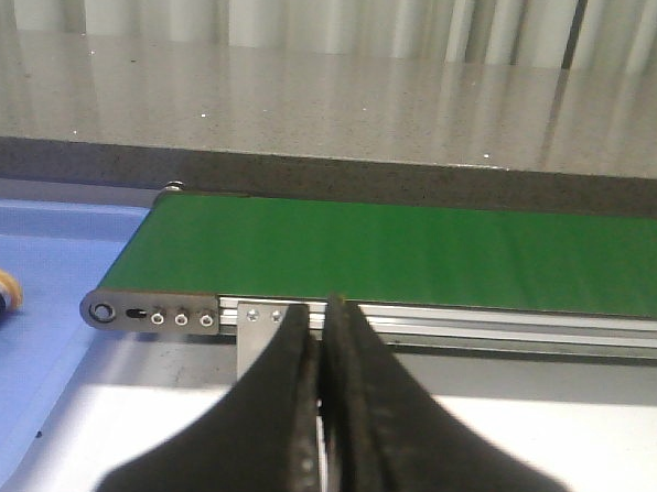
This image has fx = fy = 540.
> If you measured straight from the spot at pixel (58, 380) to the spot at pixel (435, 248) with a ruler, what would you get? Give it in m.
~0.264 meters
> In terms of distance to the camera, which is greater: the spot at pixel (366, 246) or the spot at pixel (593, 68)?
That would be the spot at pixel (593, 68).
> Where along the depth axis is the spot at pixel (144, 29), counting from the camera? Give it in m.
1.059 meters from the camera.
> whats closer to the camera the spot at pixel (58, 380) or the spot at pixel (435, 248)
Should be the spot at pixel (58, 380).
> how far apart the spot at pixel (144, 29) and the spot at pixel (183, 356)
Give it in m.
0.883 meters or so.
